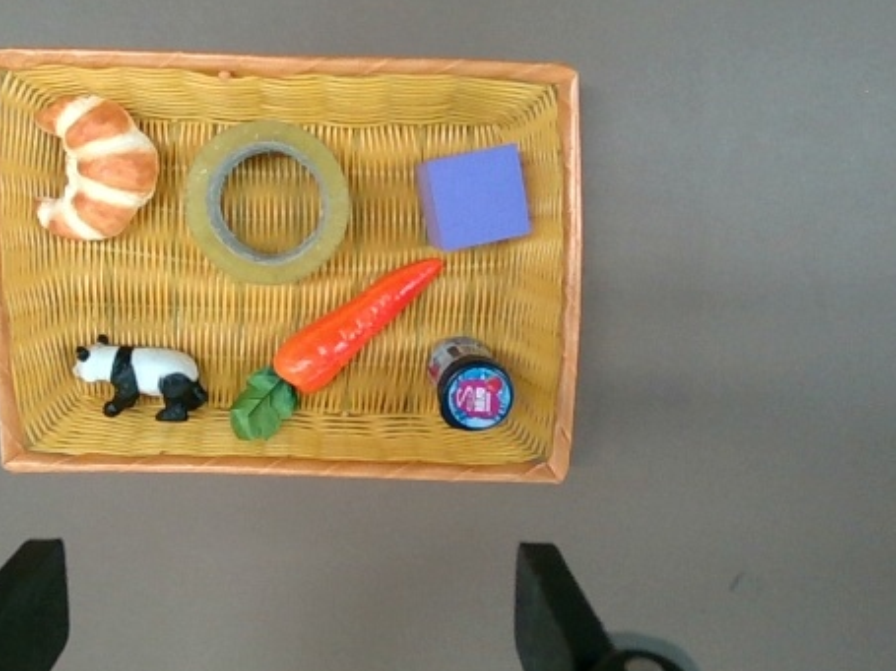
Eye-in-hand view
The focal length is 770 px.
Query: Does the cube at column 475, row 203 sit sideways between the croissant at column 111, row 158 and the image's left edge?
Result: no
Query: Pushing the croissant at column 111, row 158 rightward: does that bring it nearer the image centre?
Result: yes
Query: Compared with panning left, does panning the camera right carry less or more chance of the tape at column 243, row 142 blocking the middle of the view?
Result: less
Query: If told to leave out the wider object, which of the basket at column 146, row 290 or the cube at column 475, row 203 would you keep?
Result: the cube
